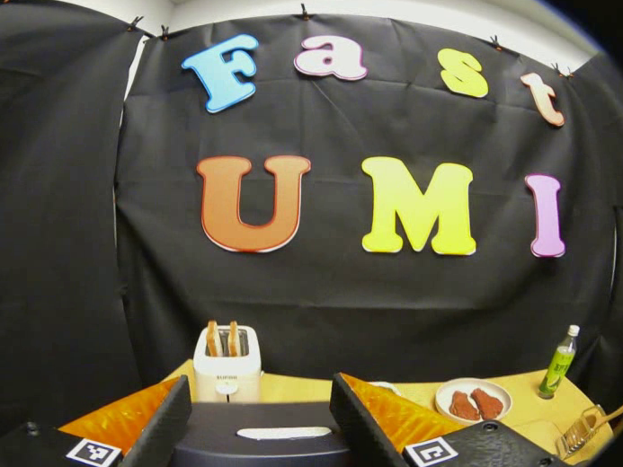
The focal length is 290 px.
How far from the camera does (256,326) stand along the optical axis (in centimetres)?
68.7

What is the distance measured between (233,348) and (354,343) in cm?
35.7

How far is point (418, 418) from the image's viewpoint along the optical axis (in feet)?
0.294

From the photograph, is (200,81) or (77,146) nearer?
(77,146)

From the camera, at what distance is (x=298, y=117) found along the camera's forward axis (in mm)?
733

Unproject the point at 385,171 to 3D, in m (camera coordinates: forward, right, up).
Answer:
(0.726, 0.197, 0.188)

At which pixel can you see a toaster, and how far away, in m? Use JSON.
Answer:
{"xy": [226, 363], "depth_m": 0.420}

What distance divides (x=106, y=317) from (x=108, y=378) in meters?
0.228

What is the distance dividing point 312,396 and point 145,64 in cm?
128.9

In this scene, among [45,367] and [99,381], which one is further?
[99,381]

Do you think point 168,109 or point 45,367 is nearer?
point 45,367

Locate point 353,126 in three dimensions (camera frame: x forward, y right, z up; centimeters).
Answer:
(73.6, 12.4, 33.5)

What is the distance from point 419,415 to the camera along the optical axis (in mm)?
93

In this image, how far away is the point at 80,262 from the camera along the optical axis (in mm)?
578

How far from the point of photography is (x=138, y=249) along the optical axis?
27.94 inches

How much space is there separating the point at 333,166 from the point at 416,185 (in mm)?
227

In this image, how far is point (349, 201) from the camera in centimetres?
72.1

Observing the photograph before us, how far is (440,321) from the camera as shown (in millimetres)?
706
